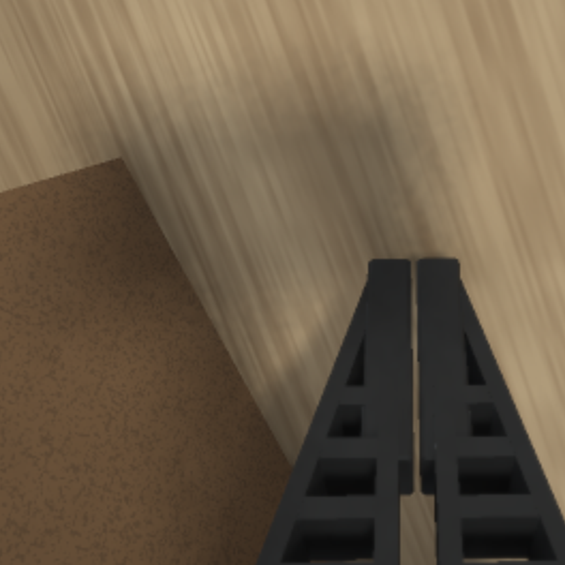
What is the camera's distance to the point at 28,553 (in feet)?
0.40

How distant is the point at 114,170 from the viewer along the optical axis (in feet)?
0.52

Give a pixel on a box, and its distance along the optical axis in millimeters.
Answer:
[33, 525], 122 millimeters

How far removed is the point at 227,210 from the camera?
0.15 metres

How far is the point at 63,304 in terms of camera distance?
0.14m

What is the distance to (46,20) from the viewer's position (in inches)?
6.25

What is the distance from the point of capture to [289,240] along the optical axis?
148mm

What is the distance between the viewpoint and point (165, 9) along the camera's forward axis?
0.14 metres
